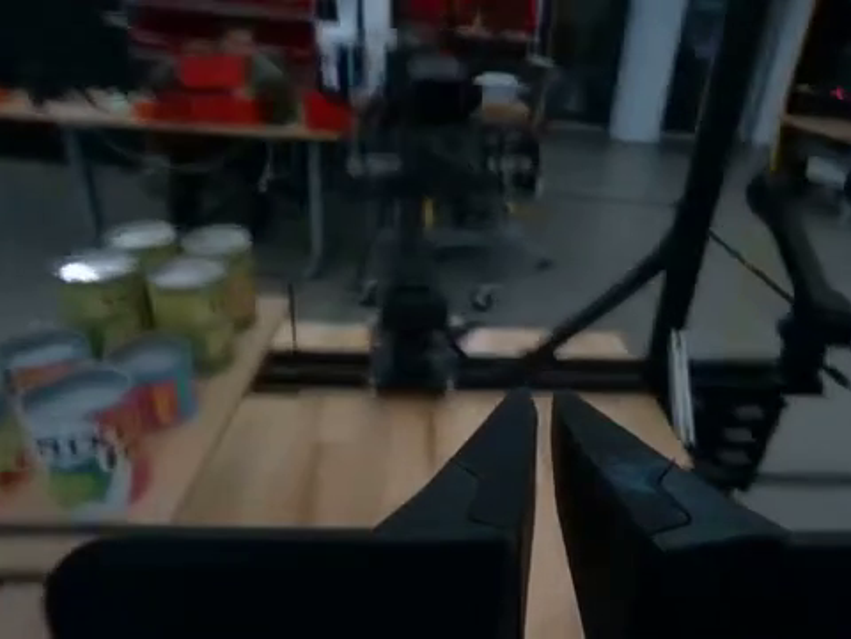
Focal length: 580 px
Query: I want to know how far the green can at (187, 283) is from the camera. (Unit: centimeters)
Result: 51.1
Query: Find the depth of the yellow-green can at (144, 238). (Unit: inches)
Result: 23.1
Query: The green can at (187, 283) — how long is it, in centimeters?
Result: 10.1
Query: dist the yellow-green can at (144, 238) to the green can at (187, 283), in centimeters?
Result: 12.6
